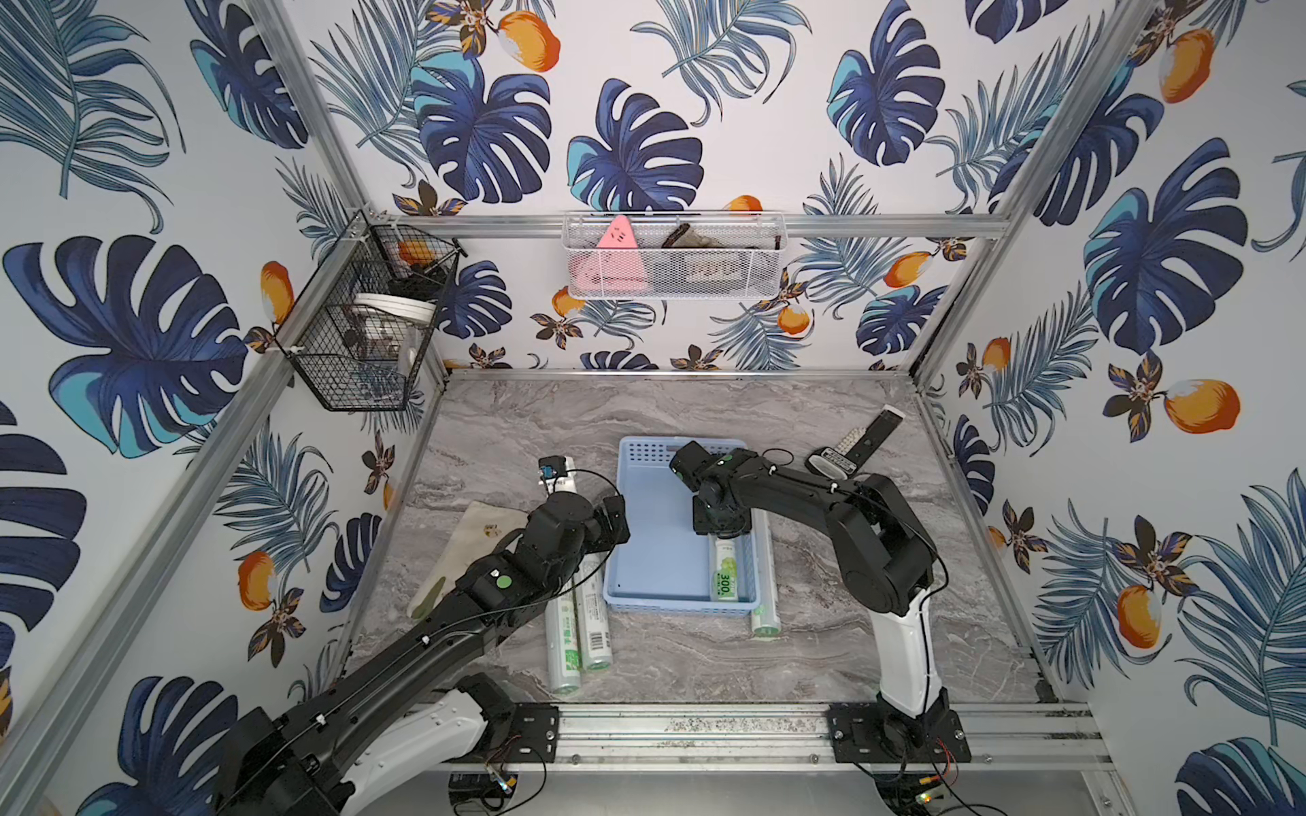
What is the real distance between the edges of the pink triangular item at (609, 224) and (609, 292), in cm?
11.7
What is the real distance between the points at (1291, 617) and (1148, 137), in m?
0.626
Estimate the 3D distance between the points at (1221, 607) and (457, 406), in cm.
129.6
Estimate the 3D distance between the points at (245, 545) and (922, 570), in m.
0.852
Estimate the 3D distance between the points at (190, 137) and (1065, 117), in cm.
122.6
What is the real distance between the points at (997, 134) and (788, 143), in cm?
34.9
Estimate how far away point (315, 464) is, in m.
0.831
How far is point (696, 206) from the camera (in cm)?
95.5
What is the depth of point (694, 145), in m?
0.868
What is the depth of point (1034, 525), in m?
0.908
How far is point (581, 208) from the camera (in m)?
0.945
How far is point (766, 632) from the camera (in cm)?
84.2
